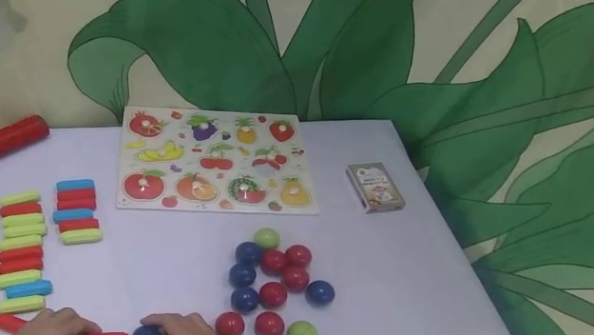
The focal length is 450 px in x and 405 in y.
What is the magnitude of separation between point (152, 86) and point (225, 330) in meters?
0.451

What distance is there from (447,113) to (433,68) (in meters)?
0.082

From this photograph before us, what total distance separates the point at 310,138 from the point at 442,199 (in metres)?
0.234

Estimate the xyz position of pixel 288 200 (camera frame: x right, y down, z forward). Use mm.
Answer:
(-12, 55, 678)

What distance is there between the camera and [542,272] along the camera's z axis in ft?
2.140

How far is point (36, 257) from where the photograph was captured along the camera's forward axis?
0.495 meters

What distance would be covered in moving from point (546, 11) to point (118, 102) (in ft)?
1.908

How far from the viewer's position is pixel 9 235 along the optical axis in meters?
0.497

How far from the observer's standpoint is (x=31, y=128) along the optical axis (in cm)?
60.4

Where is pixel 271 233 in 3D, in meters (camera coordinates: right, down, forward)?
(-0.033, 0.099, 0.610)

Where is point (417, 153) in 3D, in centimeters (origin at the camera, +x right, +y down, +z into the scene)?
(20.2, -2.4, 85.8)

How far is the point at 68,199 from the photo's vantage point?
0.562 m

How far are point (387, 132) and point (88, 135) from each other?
0.509m

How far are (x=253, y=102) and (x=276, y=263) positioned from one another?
321 millimetres

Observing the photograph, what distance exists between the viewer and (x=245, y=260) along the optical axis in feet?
1.890

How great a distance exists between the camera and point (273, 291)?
555mm

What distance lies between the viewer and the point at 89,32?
21.89 inches

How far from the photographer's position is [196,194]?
0.640 m
